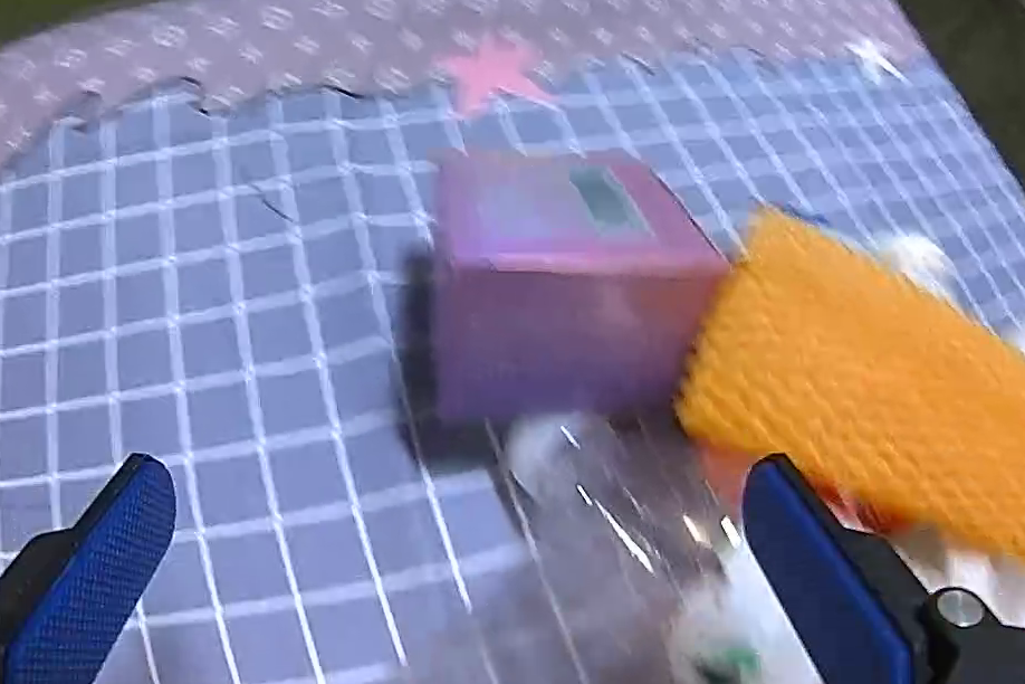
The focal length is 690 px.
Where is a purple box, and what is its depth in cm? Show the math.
Position in the image: (571, 273)
Edges: (433, 286), (717, 284)
Apparent size = sqrt((717 - 433)**2 + (286 - 284)**2) = 284 px
Actual size ~ 7.7 cm
Depth = focal length * actual size / apparent size = 690 * 7.7 / 284 = 18.7 cm
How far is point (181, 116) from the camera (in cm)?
28.5
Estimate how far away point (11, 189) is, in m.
0.261
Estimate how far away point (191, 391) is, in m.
0.226
